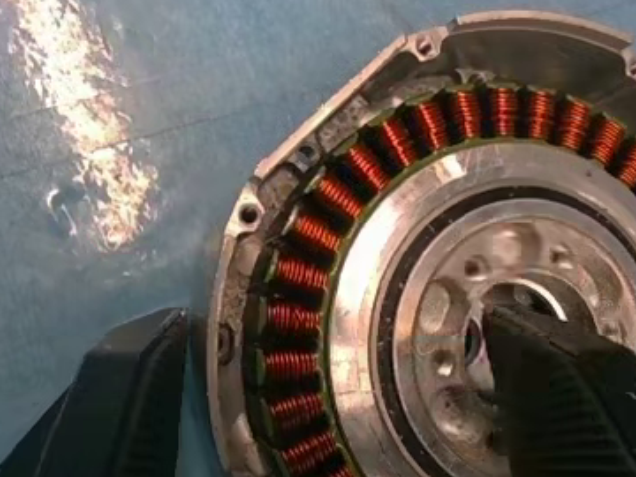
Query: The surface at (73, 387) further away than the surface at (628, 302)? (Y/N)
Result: N
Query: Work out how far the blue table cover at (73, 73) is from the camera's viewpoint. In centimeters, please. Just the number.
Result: 11
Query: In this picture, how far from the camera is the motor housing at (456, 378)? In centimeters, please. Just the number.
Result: 10
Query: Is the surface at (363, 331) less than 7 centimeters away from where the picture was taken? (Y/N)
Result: N
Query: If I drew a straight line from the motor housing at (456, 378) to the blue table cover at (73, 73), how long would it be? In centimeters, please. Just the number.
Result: 8
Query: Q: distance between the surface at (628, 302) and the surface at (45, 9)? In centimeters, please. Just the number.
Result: 10
